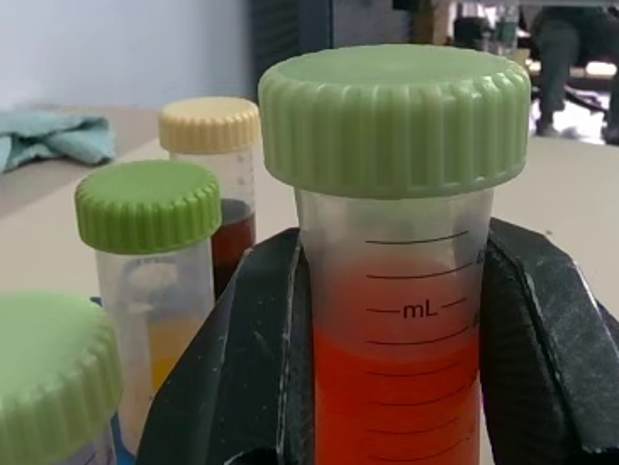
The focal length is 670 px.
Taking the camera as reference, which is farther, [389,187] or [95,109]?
[95,109]

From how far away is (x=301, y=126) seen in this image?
0.245ft

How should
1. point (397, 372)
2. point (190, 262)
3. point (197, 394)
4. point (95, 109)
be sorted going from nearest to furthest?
point (197, 394) → point (397, 372) → point (190, 262) → point (95, 109)

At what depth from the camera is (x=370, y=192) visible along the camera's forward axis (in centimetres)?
7.3

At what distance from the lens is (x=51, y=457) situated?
9.7 centimetres

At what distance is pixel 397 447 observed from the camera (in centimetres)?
9.1

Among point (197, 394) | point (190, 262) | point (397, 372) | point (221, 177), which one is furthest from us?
point (221, 177)

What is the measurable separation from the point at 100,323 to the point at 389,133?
64 mm

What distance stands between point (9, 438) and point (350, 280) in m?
0.052

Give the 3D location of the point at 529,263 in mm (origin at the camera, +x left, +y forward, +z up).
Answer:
(-26, 79, -4)

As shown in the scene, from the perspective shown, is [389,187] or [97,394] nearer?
[389,187]

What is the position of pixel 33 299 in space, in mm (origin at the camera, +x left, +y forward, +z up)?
(48, 118, -12)

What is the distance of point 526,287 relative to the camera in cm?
7.5

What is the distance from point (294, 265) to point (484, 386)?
3.0cm

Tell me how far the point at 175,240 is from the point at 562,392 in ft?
0.355

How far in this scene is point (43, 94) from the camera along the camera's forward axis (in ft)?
2.452

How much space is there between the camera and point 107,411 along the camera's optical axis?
104 mm

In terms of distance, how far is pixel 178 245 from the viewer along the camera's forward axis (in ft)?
0.510

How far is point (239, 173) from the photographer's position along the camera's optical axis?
0.226m

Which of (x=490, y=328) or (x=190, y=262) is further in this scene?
(x=190, y=262)

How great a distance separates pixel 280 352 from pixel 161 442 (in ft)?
0.046

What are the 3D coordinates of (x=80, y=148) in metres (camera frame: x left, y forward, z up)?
(0.193, 0.568, 0.071)

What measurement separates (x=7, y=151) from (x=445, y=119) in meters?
0.539
